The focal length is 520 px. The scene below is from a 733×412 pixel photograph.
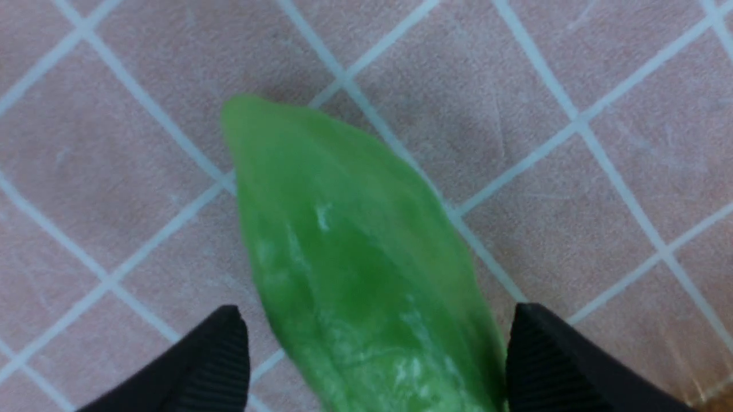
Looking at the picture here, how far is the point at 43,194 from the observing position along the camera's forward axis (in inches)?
5.58

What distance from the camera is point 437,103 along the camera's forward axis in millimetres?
138

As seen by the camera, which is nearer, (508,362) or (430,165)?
(508,362)

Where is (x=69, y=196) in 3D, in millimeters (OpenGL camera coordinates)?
(-82, 4, -142)

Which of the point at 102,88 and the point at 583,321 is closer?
the point at 102,88

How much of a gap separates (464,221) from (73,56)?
0.368 ft

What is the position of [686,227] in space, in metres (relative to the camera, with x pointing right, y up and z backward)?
(0.092, -0.004, -0.150)

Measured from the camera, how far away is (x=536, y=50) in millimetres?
135

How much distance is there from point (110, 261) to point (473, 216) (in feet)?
0.342

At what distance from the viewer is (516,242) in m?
0.151

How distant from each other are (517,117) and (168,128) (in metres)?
0.093

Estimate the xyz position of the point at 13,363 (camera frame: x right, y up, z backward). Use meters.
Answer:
(-0.108, -0.046, -0.157)

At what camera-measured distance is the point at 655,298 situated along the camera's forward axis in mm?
157

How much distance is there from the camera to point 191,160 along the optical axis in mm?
140

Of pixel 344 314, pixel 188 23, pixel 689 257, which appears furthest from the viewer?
pixel 689 257

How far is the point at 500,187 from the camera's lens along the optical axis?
0.478 feet

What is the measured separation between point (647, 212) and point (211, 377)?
0.125 meters

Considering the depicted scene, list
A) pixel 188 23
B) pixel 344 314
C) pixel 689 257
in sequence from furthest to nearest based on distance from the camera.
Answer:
pixel 689 257 > pixel 188 23 > pixel 344 314

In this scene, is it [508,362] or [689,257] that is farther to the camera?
[689,257]

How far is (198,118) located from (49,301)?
71 millimetres

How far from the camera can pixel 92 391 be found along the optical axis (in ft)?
0.528

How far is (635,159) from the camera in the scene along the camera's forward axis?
5.69 inches

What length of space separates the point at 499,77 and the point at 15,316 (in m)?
0.154
